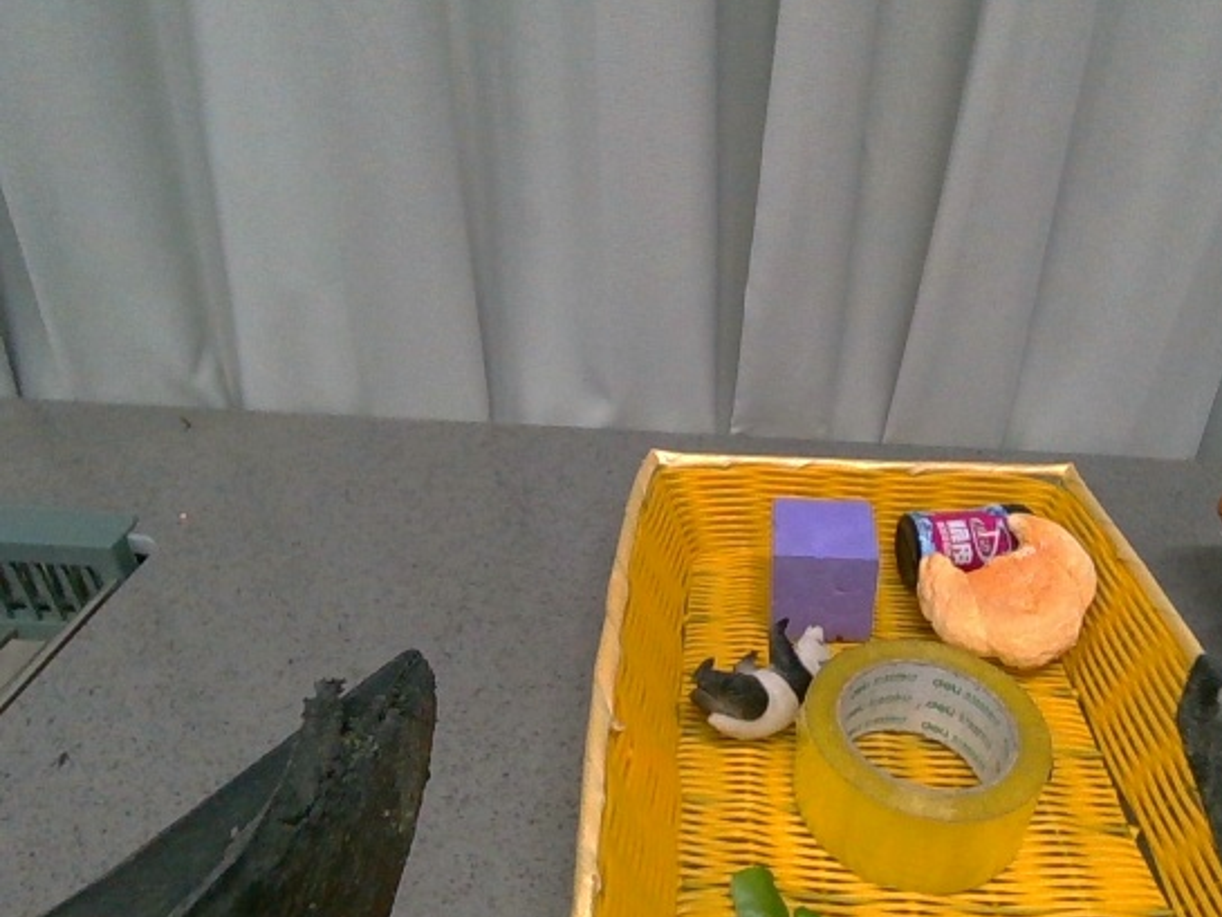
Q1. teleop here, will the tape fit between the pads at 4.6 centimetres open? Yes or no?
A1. no

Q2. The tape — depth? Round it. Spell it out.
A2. thirty-six centimetres

